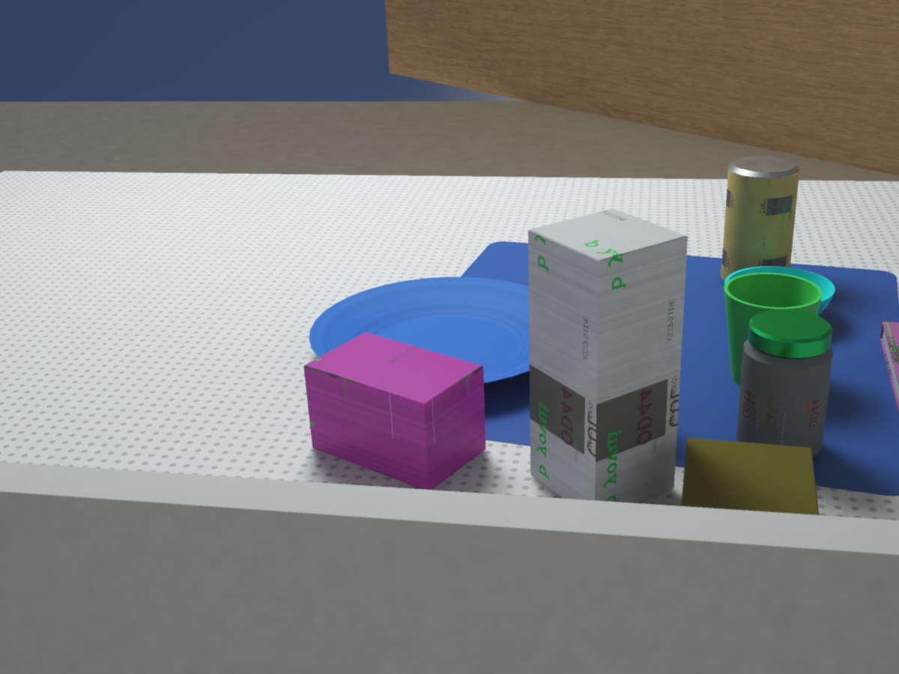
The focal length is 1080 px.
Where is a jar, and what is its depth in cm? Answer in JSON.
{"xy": [785, 380], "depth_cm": 73.9}
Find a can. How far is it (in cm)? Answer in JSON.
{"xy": [759, 213], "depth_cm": 102.2}
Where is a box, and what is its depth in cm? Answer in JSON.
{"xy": [396, 409], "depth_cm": 74.7}
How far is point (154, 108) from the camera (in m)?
5.55
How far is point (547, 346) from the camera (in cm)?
71.1
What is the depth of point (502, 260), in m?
1.17
